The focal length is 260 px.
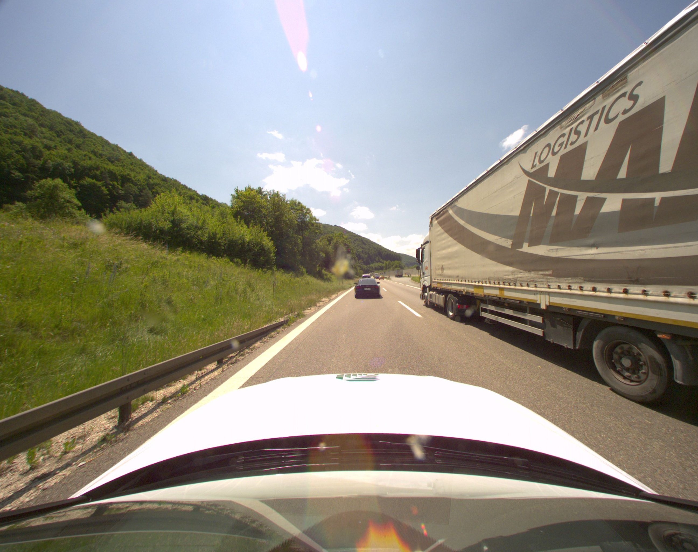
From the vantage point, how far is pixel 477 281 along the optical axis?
6902 mm

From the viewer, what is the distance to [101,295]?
7390 mm

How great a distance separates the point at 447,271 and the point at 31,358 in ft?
32.6

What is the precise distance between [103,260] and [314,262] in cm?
3683

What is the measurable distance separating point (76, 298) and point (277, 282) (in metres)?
15.6

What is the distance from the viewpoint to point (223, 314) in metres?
10.1

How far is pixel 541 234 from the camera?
448 centimetres

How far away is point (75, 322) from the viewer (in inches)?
233

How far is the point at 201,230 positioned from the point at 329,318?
21248mm

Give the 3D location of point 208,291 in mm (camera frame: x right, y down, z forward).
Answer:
(-6674, 769, 11990)

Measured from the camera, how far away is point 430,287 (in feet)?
38.7

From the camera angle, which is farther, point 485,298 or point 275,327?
point 275,327

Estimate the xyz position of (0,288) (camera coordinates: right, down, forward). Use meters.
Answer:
(-6.93, 0.28, 5.12)

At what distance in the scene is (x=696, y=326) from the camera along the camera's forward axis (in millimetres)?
2452

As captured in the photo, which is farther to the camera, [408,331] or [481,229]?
[408,331]

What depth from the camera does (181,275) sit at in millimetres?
11913

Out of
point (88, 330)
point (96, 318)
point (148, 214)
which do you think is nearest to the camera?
point (88, 330)

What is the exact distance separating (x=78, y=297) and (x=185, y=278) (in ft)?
17.6

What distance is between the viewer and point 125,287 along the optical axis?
8297 millimetres

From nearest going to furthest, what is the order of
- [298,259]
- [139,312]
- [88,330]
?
[88,330] < [139,312] < [298,259]

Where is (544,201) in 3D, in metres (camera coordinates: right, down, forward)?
(3.19, -1.21, 4.37)

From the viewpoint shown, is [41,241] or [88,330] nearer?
[88,330]

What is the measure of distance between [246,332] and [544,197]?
21.1 feet
